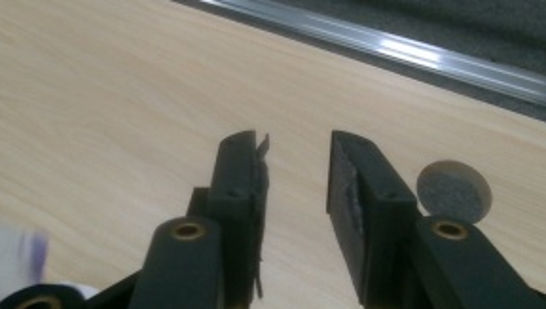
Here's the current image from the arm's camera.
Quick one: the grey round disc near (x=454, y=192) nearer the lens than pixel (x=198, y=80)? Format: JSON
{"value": true}
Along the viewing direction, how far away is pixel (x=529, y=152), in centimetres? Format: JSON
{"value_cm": 30.3}
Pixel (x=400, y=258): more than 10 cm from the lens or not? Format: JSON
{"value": false}
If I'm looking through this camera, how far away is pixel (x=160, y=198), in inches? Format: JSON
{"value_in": 12.0}
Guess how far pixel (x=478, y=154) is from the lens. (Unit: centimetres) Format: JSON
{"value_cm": 30.4}
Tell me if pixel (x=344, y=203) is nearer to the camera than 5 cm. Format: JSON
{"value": false}
